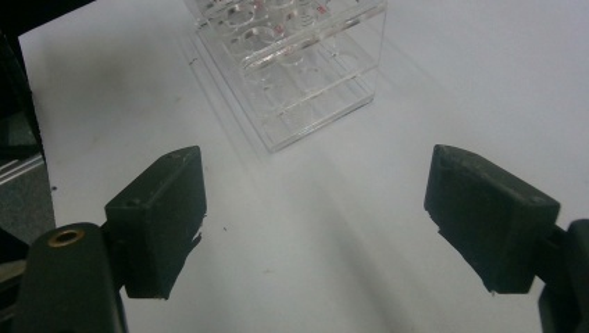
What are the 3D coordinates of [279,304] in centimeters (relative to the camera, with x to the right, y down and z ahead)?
(-0.7, 7.1, 15.3)

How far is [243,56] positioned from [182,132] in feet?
0.311

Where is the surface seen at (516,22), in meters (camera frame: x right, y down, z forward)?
(0.166, -0.108, 0.224)

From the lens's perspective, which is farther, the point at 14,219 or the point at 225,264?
the point at 14,219

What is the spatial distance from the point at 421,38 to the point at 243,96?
142 millimetres

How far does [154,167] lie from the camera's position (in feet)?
0.278

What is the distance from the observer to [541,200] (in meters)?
0.066

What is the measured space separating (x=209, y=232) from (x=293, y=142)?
0.077 meters

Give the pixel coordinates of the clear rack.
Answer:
[292,63]

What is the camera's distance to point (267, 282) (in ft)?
0.523

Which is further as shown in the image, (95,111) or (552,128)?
(95,111)

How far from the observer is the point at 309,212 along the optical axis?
0.175 m

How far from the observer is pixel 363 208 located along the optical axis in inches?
6.76

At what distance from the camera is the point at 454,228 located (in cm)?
8.4

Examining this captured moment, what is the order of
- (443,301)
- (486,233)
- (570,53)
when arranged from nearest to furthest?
1. (486,233)
2. (443,301)
3. (570,53)

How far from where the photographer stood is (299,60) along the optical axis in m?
0.190

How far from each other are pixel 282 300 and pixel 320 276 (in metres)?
0.023

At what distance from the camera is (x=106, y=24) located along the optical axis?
0.291 metres
